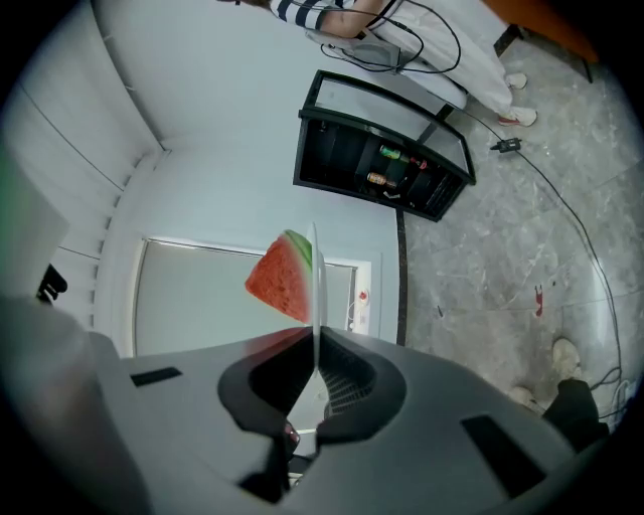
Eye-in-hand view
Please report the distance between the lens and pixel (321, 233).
around 46.9in
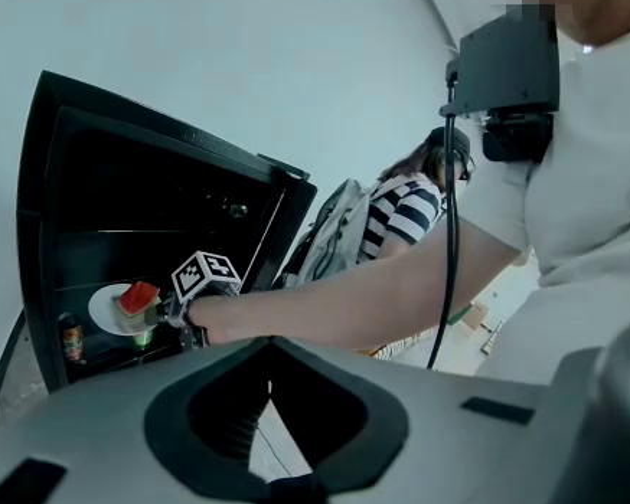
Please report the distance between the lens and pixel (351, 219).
around 27.5in
